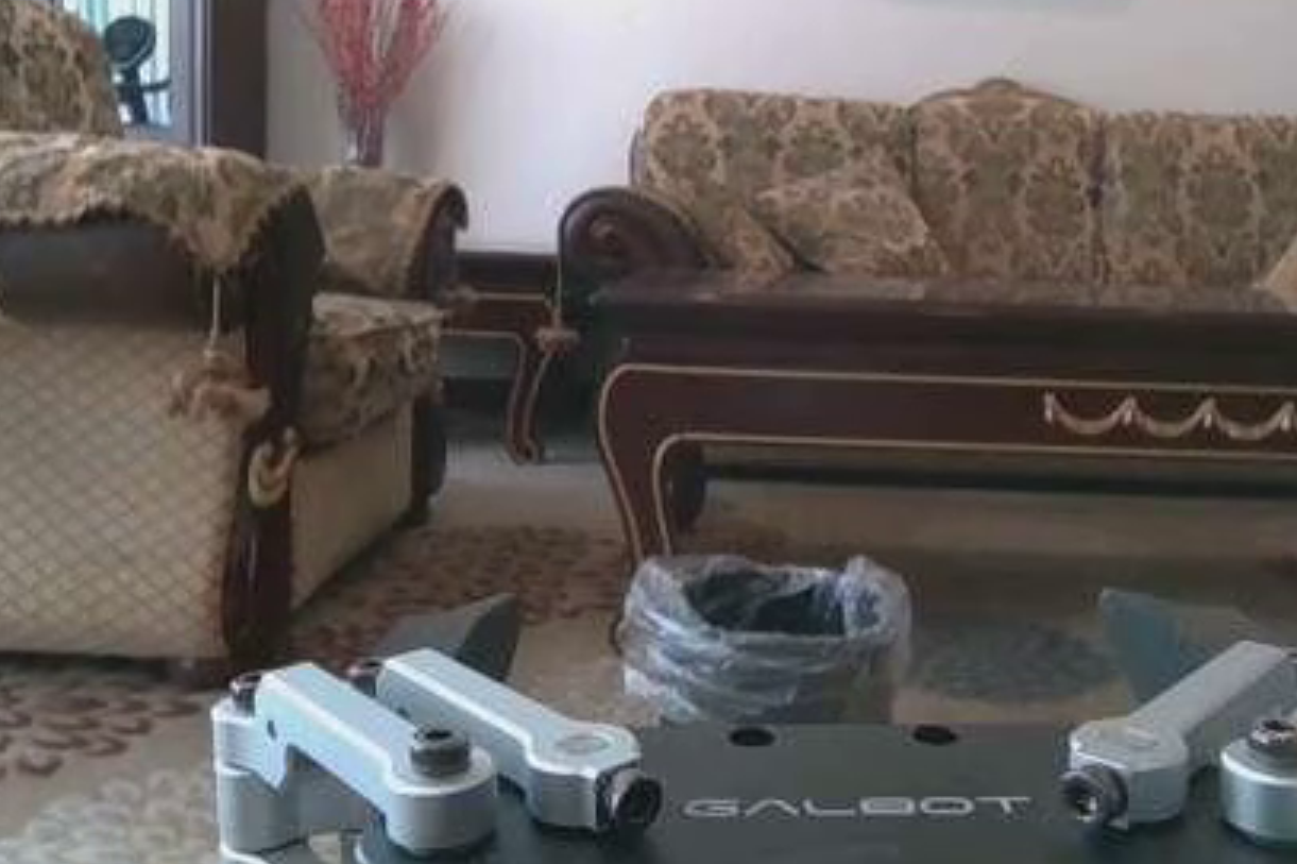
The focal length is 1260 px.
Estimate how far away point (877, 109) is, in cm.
348.0
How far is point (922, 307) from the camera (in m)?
1.671
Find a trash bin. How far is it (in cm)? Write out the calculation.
Location: (728, 639)
Opposite edges: (623, 639), (906, 639)
Size in pixels = 906 - 623 = 283 px
Physical size ~ 25.0 cm
Distance from the camera = focal length * physical size / size in pixels = 1260 * 25.0 / 283 = 111.3 cm
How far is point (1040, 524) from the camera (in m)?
2.607
